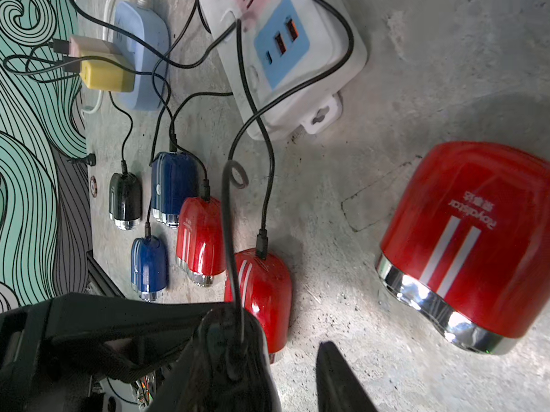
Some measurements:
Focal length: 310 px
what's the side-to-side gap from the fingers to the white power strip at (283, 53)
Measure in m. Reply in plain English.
The side offset from the fingertips to the white power strip at (283, 53) works out to 0.014 metres to the right.
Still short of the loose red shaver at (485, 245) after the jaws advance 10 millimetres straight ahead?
yes
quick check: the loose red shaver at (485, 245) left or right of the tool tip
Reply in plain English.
The side of the gripper that the loose red shaver at (485, 245) is on is the right.
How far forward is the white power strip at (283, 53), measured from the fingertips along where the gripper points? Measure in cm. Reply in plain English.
Projected onto the approach axis, the distance from the fingertips to the white power strip at (283, 53) comes to 11.7 centimetres.
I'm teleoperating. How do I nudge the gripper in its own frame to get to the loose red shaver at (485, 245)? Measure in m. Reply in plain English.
Using the gripper's own axes, the move from the fingertips to the loose red shaver at (485, 245) is 0.078 metres to the right, 0.022 metres up and 0.024 metres forward.
